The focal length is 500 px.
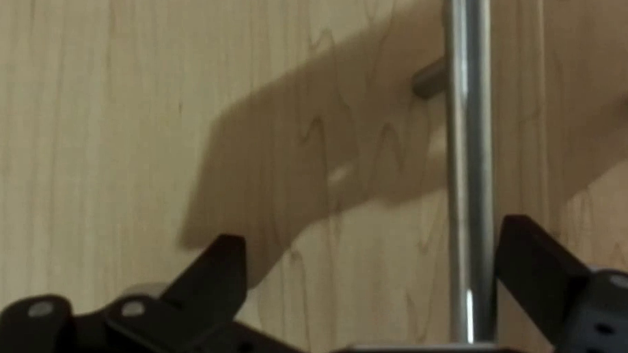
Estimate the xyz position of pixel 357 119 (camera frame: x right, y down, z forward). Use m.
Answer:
(0.015, -0.020, 0.174)

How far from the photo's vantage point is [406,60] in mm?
181

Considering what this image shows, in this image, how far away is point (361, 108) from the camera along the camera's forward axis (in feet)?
0.57

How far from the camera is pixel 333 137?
0.560ft

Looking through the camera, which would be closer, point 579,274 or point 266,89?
point 579,274

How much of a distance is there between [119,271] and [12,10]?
85mm

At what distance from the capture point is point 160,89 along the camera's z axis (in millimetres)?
155

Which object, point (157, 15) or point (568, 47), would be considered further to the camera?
point (568, 47)

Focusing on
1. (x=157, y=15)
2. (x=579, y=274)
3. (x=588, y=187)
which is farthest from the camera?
(x=588, y=187)

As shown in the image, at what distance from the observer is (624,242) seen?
19.8 cm

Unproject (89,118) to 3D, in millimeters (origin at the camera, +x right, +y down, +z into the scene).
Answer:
(-69, -18, 148)

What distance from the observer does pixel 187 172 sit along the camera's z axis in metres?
0.15

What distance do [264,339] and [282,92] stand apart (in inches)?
3.79

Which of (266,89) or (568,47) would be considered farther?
(568,47)

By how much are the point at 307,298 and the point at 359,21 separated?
0.316 ft

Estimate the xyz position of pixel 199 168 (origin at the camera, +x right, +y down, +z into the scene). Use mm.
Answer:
(-36, -3, 156)

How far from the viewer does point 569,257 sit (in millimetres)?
136

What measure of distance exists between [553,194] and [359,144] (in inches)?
3.04

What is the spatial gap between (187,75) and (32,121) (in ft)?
0.16

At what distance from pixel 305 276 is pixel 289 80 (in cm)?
6.5

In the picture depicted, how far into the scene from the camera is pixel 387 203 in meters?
0.17

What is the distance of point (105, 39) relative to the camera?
152mm

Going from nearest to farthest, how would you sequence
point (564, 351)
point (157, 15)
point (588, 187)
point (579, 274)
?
point (564, 351)
point (579, 274)
point (157, 15)
point (588, 187)
